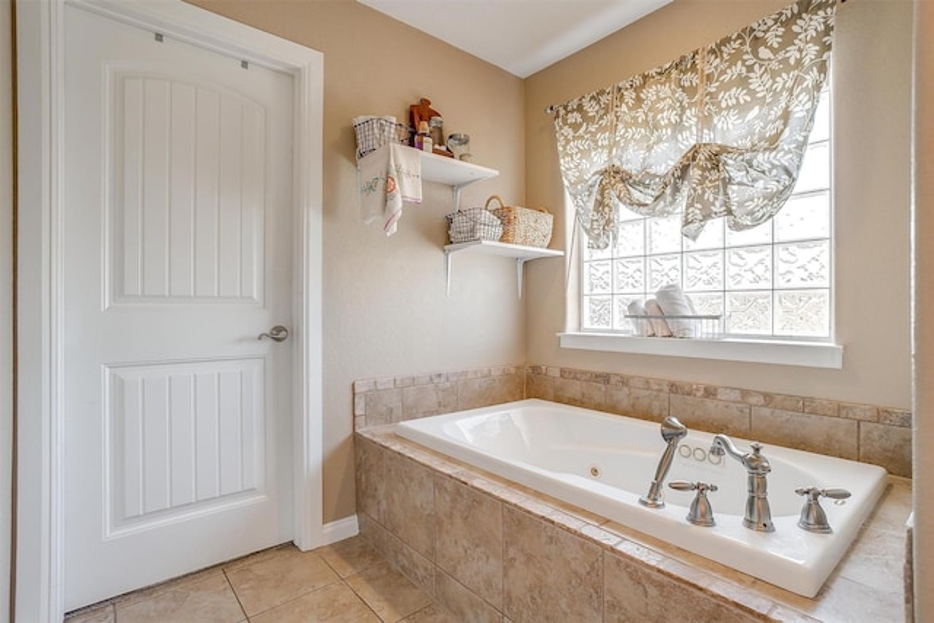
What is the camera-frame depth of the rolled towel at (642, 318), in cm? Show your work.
Opposite edges: (632, 300), (647, 337)
True size parallel to the image plane ≈ 18.9 cm
Size in pixels = √((647 - 632)² + (337 - 300)²) = 40 px
Focal length ≈ 450 px
Distance from the camera = focal length · true size / size in pixels = 450 · 18.9 / 40 = 212.6 cm
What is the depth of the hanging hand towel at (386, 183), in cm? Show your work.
Opposite edges: (388, 143), (388, 236)
True size parallel to the image plane ≈ 39.7 cm
Size in pixels = 236 - 143 = 93 px
Distance from the camera = focal length · true size / size in pixels = 450 · 39.7 / 93 = 192.1 cm
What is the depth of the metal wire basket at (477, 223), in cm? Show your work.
Opposite edges: (446, 226), (502, 223)
True size parallel to the image plane ≈ 28.3 cm
Size in pixels = √((502 - 446)² + (226 - 223)²) = 56 px
Distance from the camera = focal length · true size / size in pixels = 450 · 28.3 / 56 = 227.4 cm
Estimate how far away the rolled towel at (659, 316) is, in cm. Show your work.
Opposite edges: (648, 299), (666, 337)
True size parallel to the image plane ≈ 19.6 cm
Size in pixels = √((666 - 648)² + (337 - 299)²) = 42 px
Distance from the camera = focal length · true size / size in pixels = 450 · 19.6 / 42 = 210.0 cm
